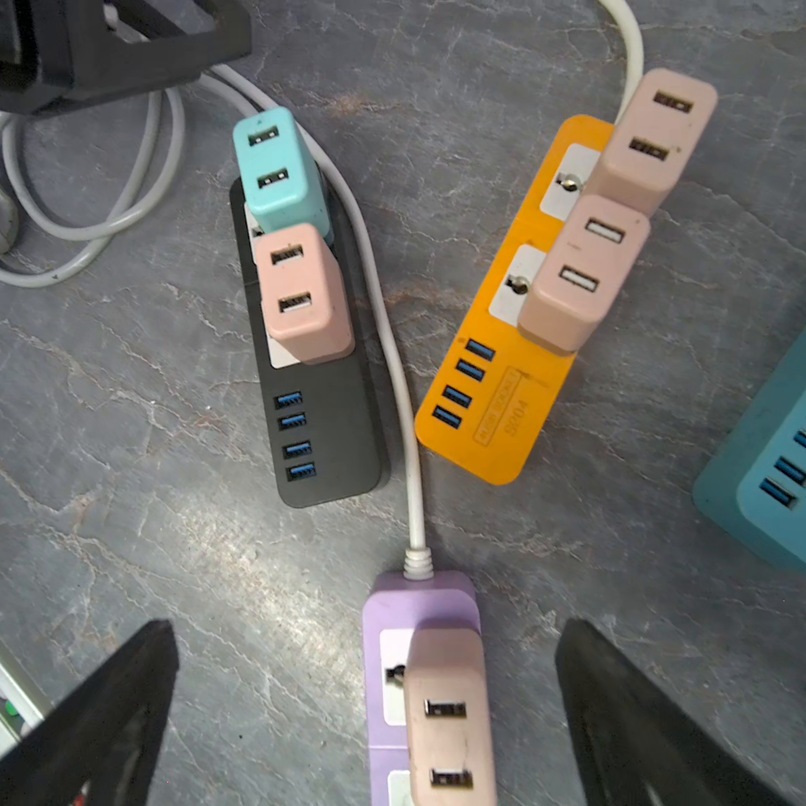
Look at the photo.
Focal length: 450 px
Operator: Going left to right through the image, is the beige plug at (445, 678) the first of the teal plug at (275, 160) and the beige plug at (445, 678) you would count?
Robot: no
Operator: If the teal plug at (275, 160) is tapped gently on its left side as the camera sees it, so it shifts a bit, are the beige plug at (445, 678) and the teal plug at (275, 160) further apart or closer together afterwards?
Robot: closer together
Operator: Reading the image from its top edge downward, does the teal plug at (275, 160) come after the beige plug at (445, 678)?
Robot: no
